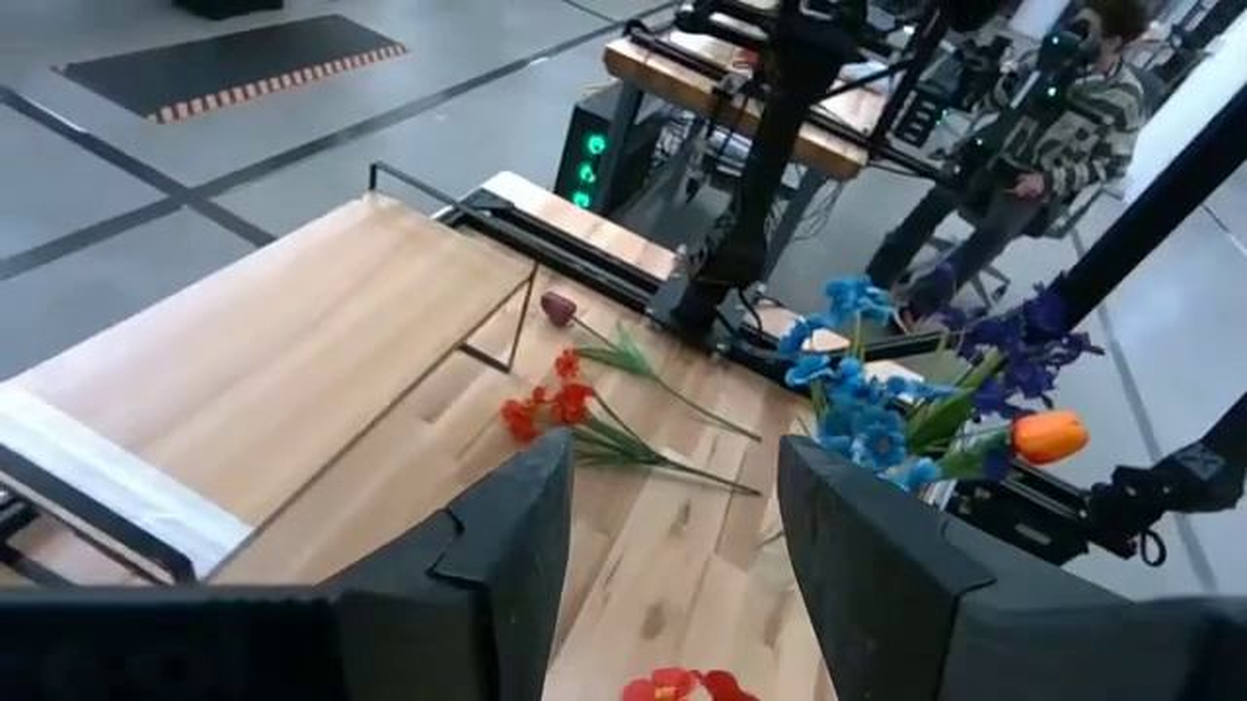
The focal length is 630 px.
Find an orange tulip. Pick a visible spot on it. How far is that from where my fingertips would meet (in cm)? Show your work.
Where the fingertips would meet: pixel (686, 465), depth ≈ 11.0 cm
Orange tulip: pixel (1051, 439), depth ≈ 42.8 cm
Forward = object depth - fingertip depth = 42.8 - 11.0 = 31.8 cm
Right of the fingertips ≈ 28.0 cm
Down from the fingertips ≈ 3.8 cm
Total distance = sqrt(forward^2 + right^2 + down^2) = sqrt(31.8^2 + 28.0^2 + 3.8^2) = 42.5 cm
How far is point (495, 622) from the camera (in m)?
0.06
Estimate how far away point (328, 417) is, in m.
0.45
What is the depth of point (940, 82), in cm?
231.6
